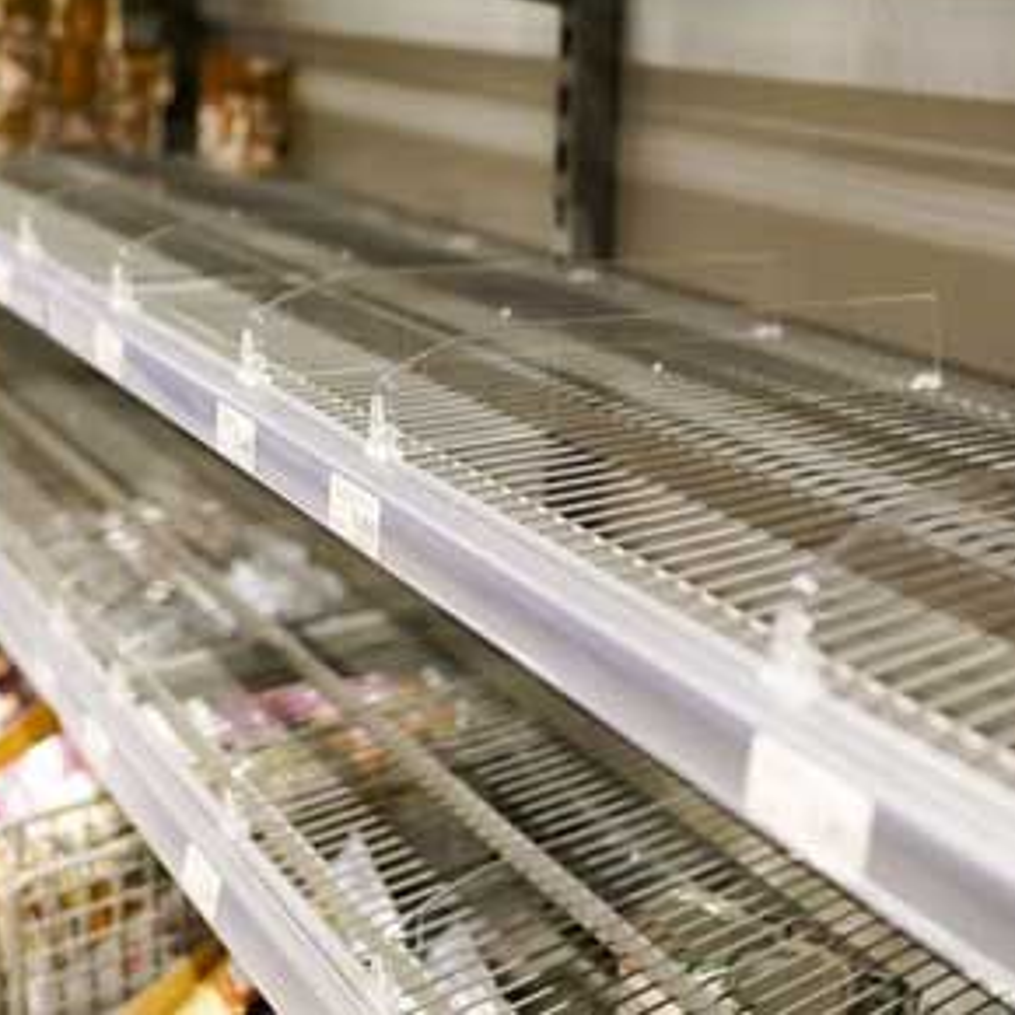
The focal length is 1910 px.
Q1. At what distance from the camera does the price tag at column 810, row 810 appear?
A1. approx. 68 centimetres

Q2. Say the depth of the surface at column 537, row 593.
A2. approx. 79 centimetres

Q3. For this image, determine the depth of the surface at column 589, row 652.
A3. approx. 77 centimetres

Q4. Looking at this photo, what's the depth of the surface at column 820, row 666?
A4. approx. 71 centimetres

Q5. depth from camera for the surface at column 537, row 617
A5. approx. 79 centimetres

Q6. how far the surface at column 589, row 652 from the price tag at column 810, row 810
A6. approx. 13 centimetres

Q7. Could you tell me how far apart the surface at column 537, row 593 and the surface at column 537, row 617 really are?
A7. approx. 1 centimetre

